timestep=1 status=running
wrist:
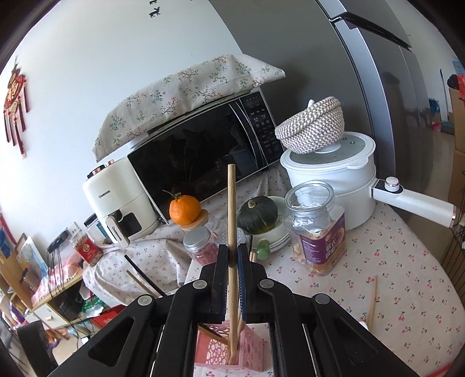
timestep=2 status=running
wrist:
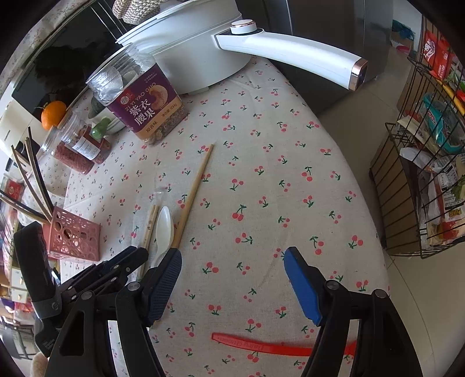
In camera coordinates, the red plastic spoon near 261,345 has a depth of 12.9 centimeters.
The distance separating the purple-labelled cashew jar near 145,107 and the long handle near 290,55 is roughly 20.0 centimeters.
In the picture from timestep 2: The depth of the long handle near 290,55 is 13.4 centimeters.
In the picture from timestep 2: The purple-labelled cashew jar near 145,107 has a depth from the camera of 20.4 centimeters.
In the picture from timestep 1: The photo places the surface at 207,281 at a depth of 8.7 centimeters.
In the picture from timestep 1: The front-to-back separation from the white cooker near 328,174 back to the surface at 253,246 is 8.8 centimeters.
